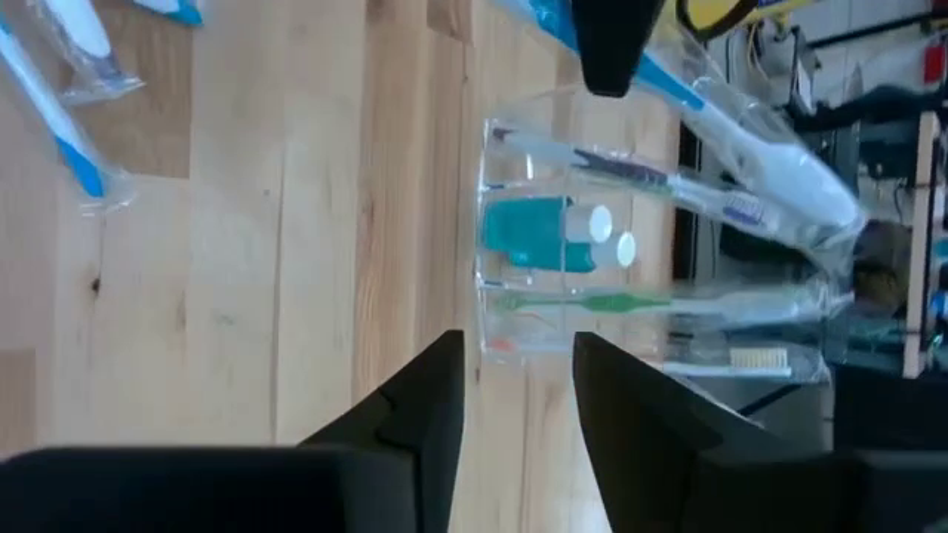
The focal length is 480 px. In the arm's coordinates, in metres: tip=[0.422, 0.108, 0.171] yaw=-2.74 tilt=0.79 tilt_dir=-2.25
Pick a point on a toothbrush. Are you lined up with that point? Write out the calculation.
Toothbrush: at (77, 153)
Where the gripper would land if it went straight down: (257, 298)
Gap right in the image ≈ -0.072 m
Gap up in the image ≈ 0.061 m
Image right, in the arm's axes = (cos(yaw), sin(yaw)) = (cos(-2.74), sin(-2.74)) = (-0.920, -0.391)
Image up, in the arm's axes = (-sin(yaw), cos(yaw)) = (0.391, -0.920)
Move = gap right · image right + gap up · image up = -0.072 · (-0.920, -0.391) + 0.061 · (0.391, -0.920) = (0.090, -0.028) m
Target = tip + move = (0.422, 0.108) + (0.090, -0.028) = (0.512, 0.080) m
Distance to move = √(0.090² + (-0.028)²) = 0.094 m
Lined up (within 0.02 m)? 0.094 ≥ 0.02, so no
